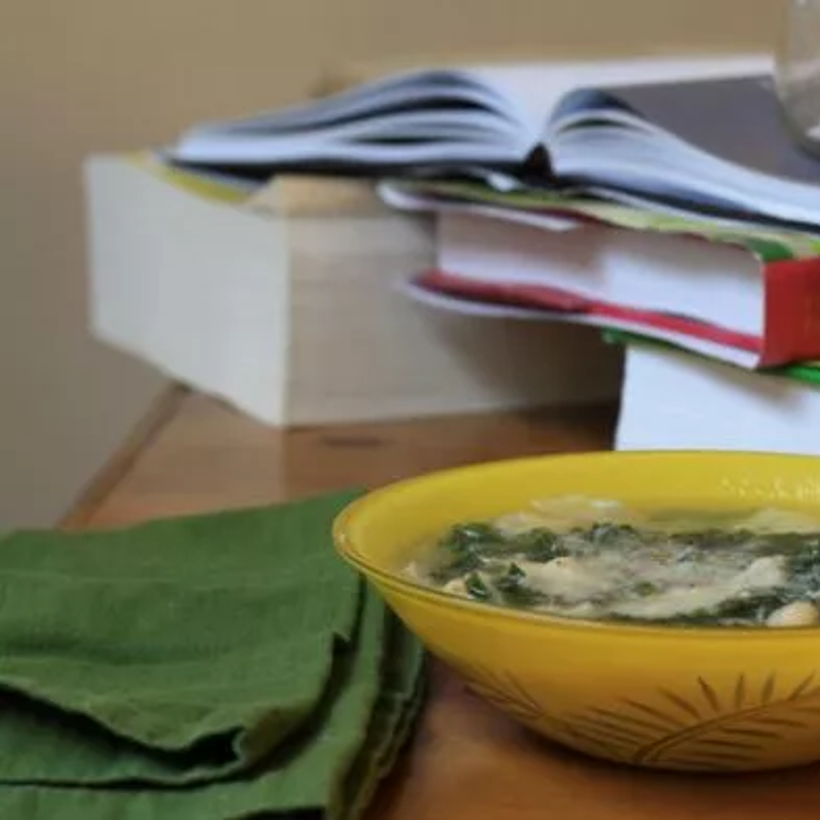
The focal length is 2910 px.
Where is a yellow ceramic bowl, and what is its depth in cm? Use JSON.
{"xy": [706, 666], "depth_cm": 60.5}
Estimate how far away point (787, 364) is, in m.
0.800
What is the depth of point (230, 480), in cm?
90.2
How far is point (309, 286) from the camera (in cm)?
97.9
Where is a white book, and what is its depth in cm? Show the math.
Pixel: (307, 305)
Edge pixels: (90, 234), (612, 397)
Size in the image = √((612 - 90)² + (397 - 234)²) = 547 px
Real size ≈ 18.9 cm
Depth = focal length · real size / size in the image = 2910 · 18.9 / 547 = 100.5 cm
